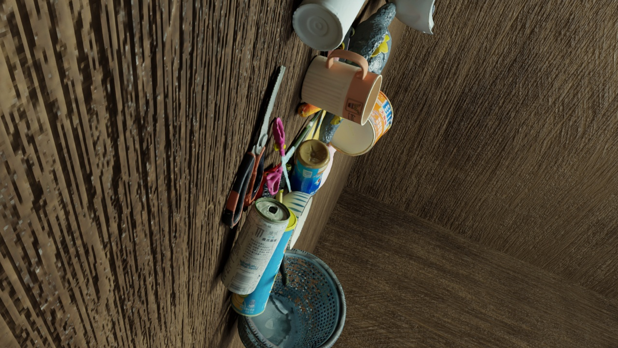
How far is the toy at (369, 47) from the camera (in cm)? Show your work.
Opposite edges: (392, 3), (325, 143)
Physical size across the view ≈ 32.2 cm
Size in the image = √((392 - 325)² + (143 - 3)²) = 155 px
Focal length ≈ 440 px
Distance from the camera = focal length × physical size / size in the image = 440 × 32.2 / 155 = 91.4 cm
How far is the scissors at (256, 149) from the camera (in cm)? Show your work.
Opposite edges: (285, 68), (226, 226)
Physical size across the view ≈ 21.8 cm
Size in the image = √((285 - 226)² + (226 - 68)²) = 169 px
Distance from the camera = focal length × physical size / size in the image = 440 × 21.8 / 169 = 56.8 cm
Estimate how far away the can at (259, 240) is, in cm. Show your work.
Opposite edges: (277, 200), (231, 291)
Physical size across the view ≈ 14.9 cm
Size in the image = √((277 - 231)² + (291 - 200)²) = 102 px
Distance from the camera = focal length × physical size / size in the image = 440 × 14.9 / 102 = 64.3 cm
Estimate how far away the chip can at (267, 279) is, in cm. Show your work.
Opposite edges: (296, 217), (233, 309)
Physical size across the view ≈ 19.7 cm
Size in the image = √((296 - 233)² + (309 - 217)²) = 112 px
Distance from the camera = focal length × physical size / size in the image = 440 × 19.7 / 112 = 77.4 cm
